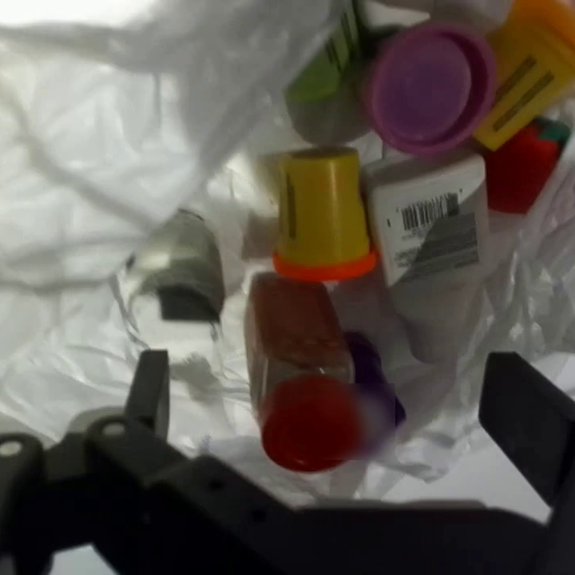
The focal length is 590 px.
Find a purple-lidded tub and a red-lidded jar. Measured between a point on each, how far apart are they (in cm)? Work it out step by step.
Purple-lidded tub: pixel (429, 87), depth ≈ 23.8 cm
Red-lidded jar: pixel (307, 428), depth ≈ 24.3 cm
Offset across the image ≈ 14.8 cm
Depth offset = 24.3 - 23.8 = 0.5 cm
Straight-line distance = √(offset across the image² + depth offset²) = √(14.8² + 0.5²) = 14.8 cm
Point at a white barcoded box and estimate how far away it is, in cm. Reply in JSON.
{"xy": [427, 220], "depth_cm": 28.1}
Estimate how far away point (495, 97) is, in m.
0.251
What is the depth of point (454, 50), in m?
0.231
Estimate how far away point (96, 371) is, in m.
0.297
